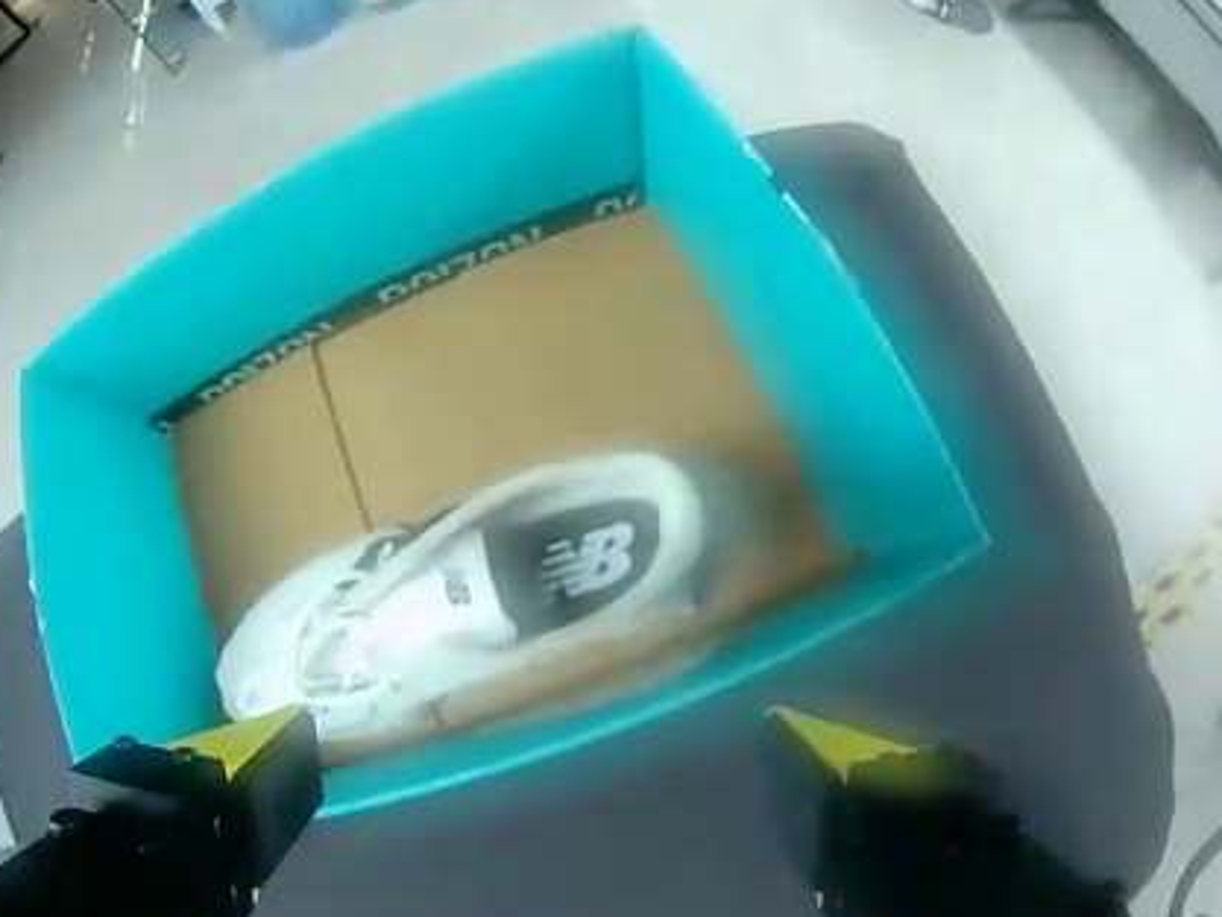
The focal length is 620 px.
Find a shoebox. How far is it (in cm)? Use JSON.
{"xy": [549, 265], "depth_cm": 38.5}
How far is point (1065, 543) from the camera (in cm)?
30.4
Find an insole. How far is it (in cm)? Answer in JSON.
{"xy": [561, 566], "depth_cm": 29.4}
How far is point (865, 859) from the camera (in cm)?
6.5
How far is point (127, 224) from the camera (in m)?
1.560
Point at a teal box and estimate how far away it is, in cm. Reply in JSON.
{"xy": [596, 118], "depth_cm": 29.5}
